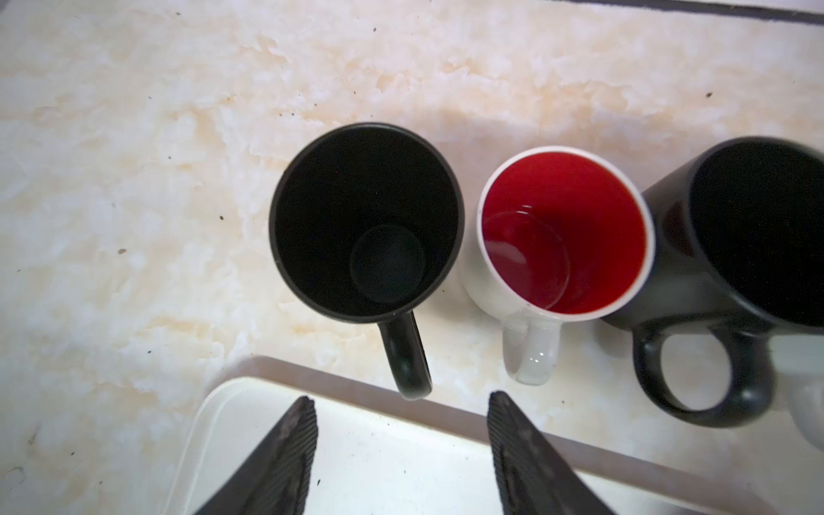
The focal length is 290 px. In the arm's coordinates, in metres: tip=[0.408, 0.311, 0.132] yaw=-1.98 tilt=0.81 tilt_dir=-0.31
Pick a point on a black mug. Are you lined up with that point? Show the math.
Black mug: pixel (735, 240)
Going straight down, the gripper lands at: (404, 394)
Error right in the image ≈ 0.192 m
Error up in the image ≈ 0.073 m
Image right, in the arm's axes = (cos(yaw), sin(yaw)) = (cos(-1.98), sin(-1.98)) = (-0.398, -0.917)
Image up, in the arm's axes = (-sin(yaw), cos(yaw)) = (0.917, -0.398)
Move = error right × image right + error up × image up = 0.192 × (-0.398, -0.917) + 0.073 × (0.917, -0.398) = (-0.009, -0.205) m
Goal = tip + move = (0.408, 0.311) + (-0.009, -0.205) = (0.399, 0.106) m
Distance to move = √((-0.009)² + (-0.205)²) = 0.205 m
Lined up (within 0.02 m)? 0.205 ≥ 0.02, so no
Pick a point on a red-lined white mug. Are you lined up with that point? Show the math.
Red-lined white mug: pixel (561, 232)
Going straight down, the gripper lands at: (404, 394)
Error right in the image ≈ 0.109 m
Error up in the image ≈ 0.092 m
Image right, in the arm's axes = (cos(yaw), sin(yaw)) = (cos(-1.98), sin(-1.98)) = (-0.398, -0.917)
Image up, in the arm's axes = (-sin(yaw), cos(yaw)) = (0.917, -0.398)
Move = error right × image right + error up × image up = 0.109 × (-0.398, -0.917) + 0.092 × (0.917, -0.398) = (0.041, -0.137) m
Goal = tip + move = (0.408, 0.311) + (0.041, -0.137) = (0.449, 0.174) m
Distance to move = √(0.041² + (-0.137)²) = 0.143 m
Lined up (within 0.02 m)? 0.143 ≥ 0.02, so no
